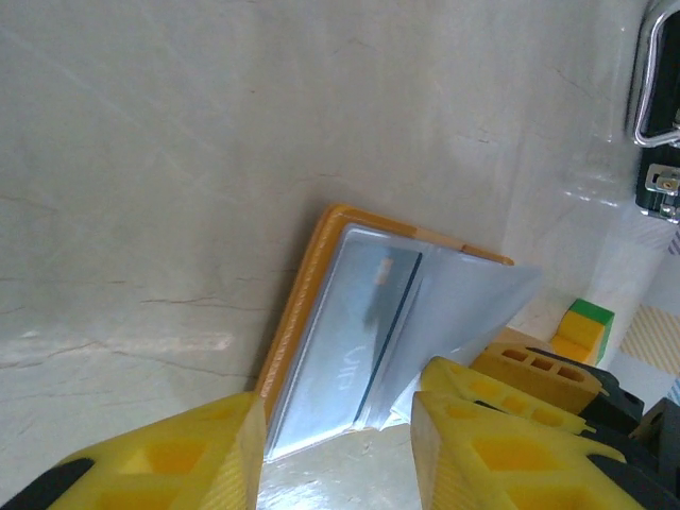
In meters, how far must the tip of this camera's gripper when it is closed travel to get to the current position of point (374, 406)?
0.11

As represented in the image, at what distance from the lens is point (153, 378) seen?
0.12 m

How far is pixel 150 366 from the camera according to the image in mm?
121

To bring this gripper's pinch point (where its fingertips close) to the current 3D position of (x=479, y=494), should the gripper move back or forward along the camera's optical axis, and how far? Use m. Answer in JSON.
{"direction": "back", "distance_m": 0.038}

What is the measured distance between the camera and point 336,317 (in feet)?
0.51

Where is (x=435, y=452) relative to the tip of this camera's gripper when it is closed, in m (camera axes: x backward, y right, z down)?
(0.018, 0.017, 0.000)

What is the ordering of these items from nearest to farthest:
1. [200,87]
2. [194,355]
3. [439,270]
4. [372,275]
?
[200,87], [194,355], [372,275], [439,270]

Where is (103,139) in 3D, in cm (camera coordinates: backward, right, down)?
(-9.3, -5.2, -2.6)

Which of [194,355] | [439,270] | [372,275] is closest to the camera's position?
[194,355]

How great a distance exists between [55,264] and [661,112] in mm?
392

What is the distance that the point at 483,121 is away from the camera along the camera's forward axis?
0.610 ft

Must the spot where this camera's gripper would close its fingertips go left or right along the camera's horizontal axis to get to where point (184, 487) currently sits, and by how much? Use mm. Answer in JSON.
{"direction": "left", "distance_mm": 21}

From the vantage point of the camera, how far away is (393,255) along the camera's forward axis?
0.17 m

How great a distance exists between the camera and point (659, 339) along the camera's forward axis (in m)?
0.65

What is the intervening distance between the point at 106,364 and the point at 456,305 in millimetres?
154

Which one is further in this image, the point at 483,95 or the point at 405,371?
the point at 405,371

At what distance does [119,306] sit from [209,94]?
0.06 meters

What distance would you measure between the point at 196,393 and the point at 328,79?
10.8cm

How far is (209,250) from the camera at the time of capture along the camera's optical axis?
120mm

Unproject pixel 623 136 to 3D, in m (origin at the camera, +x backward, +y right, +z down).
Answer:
(-0.311, 0.218, -0.090)

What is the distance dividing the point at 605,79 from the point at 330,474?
280 millimetres

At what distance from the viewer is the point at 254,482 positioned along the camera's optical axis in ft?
0.28

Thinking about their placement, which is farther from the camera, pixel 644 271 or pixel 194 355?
pixel 644 271

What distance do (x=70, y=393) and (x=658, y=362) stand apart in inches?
31.68

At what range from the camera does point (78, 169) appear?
92 mm

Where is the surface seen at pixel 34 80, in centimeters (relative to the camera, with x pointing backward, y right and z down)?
(-8.1, -5.9, -3.5)

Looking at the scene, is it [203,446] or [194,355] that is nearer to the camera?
[203,446]
